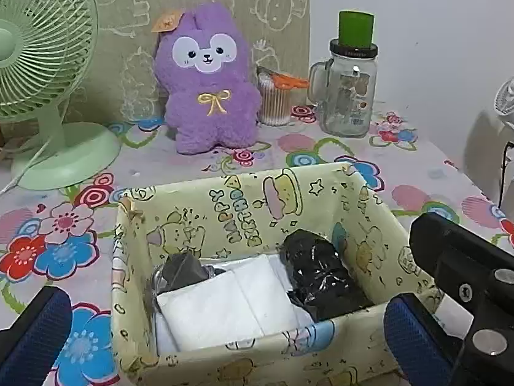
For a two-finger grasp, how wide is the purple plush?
11.8 cm

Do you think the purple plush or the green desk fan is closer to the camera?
the green desk fan

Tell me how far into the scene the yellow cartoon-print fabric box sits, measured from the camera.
30.8 cm

